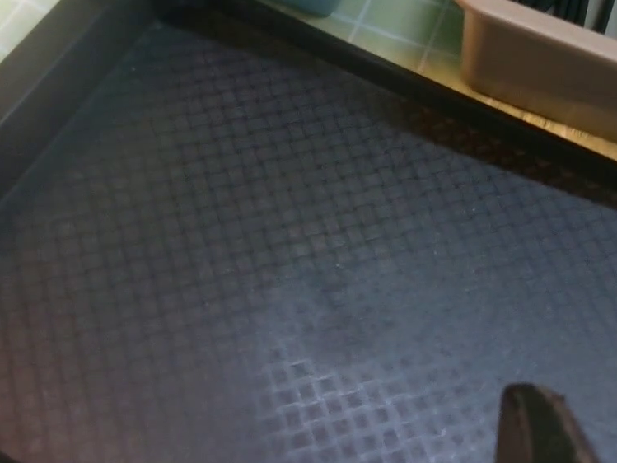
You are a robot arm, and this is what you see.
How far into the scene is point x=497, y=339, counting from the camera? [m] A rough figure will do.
approximately 0.38 m

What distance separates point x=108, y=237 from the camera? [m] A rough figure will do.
approximately 0.38 m

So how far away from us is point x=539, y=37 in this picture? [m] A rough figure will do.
approximately 0.37 m

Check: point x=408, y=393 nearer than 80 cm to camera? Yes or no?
yes

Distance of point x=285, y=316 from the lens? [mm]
approximately 372 mm

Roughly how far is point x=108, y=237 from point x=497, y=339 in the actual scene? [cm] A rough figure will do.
approximately 20 cm

